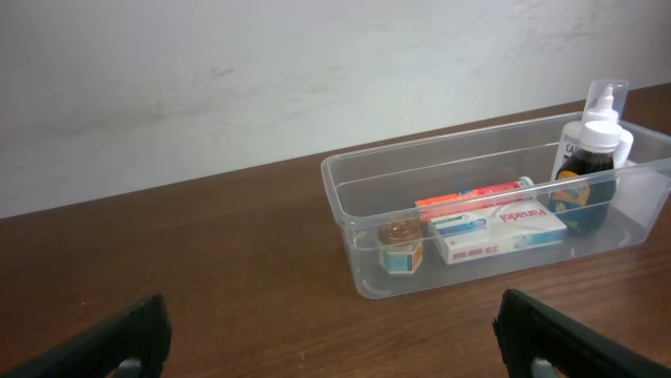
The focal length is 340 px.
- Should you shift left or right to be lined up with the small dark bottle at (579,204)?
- right
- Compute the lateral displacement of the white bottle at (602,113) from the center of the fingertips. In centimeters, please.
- 25.7 cm right
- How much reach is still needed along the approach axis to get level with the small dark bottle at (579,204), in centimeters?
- 19.3 cm
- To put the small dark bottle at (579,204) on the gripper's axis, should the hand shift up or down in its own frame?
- down
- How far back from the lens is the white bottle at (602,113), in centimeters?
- 32.6 cm
